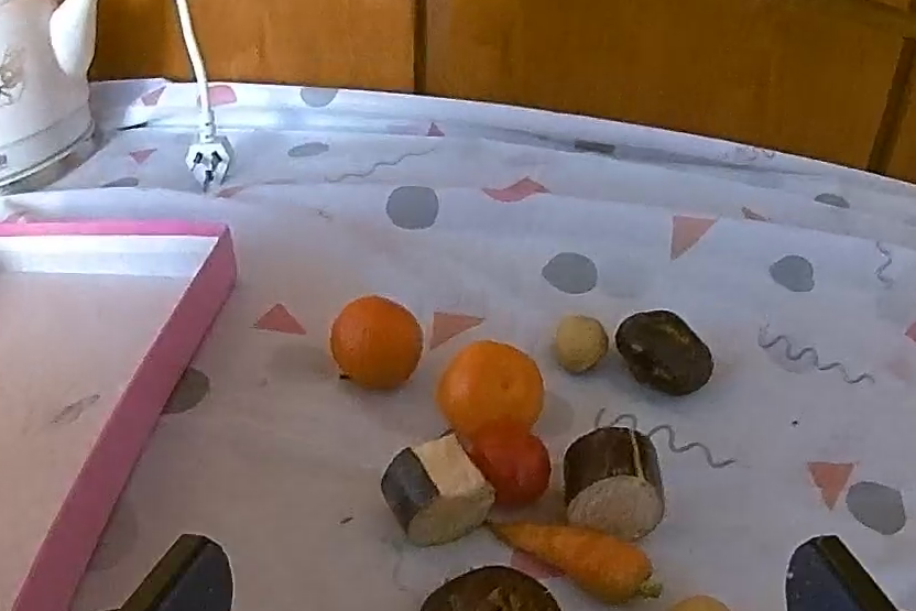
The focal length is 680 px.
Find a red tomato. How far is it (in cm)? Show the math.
Pixel: (519, 466)
Endpoints: (492, 424), (536, 499)
Span in the image = √((536 - 492)² + (499 - 424)²) = 87 px
Real span ≈ 3.1 cm
Depth = focal length × real span / span in the image = 680 × 3.1 / 87 = 24.2 cm
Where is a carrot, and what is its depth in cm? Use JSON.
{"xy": [604, 566], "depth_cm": 20.7}
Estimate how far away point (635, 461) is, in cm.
22.3
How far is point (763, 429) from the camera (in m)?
0.29
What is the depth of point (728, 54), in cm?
47.1
